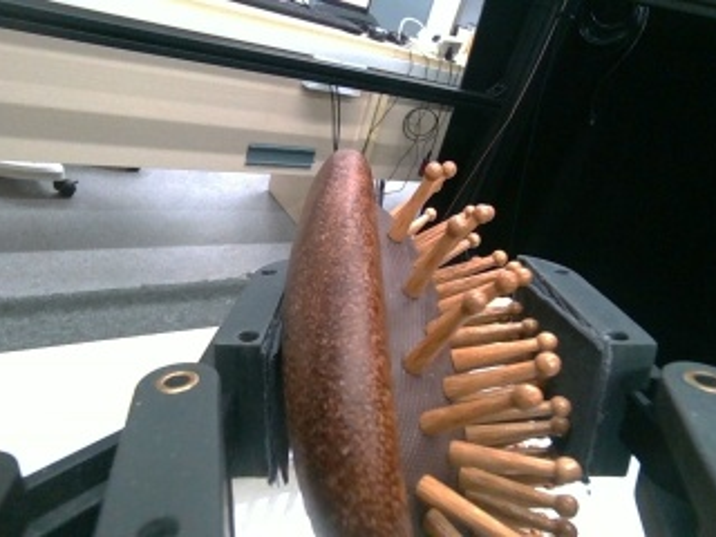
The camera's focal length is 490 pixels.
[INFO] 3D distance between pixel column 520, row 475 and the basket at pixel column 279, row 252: Not in the image.
[INFO] hairbrush pixel: column 354, row 370
[INFO] estimated depth of pixel column 578, row 374: 80 mm.
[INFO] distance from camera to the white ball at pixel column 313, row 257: White ball not found.
